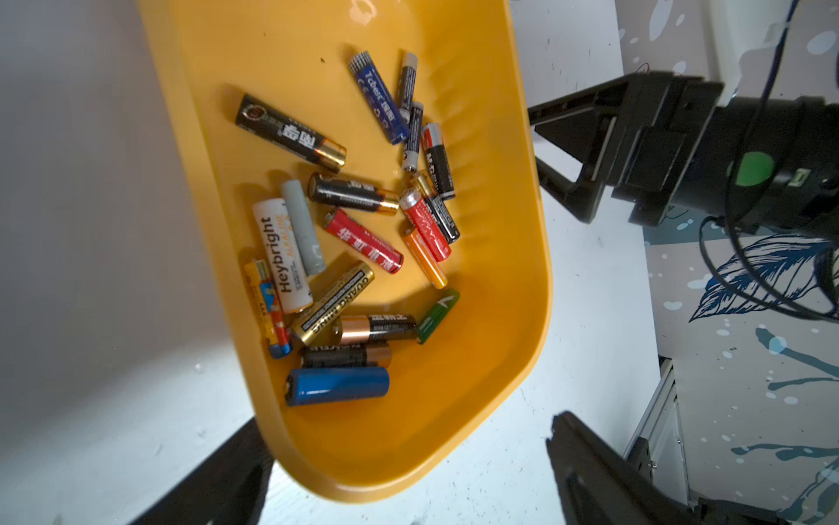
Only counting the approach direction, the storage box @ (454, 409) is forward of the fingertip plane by 3.1 cm.
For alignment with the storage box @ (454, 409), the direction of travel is right.
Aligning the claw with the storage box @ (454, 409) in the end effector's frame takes 1.8 cm to the right and 3.4 cm down.
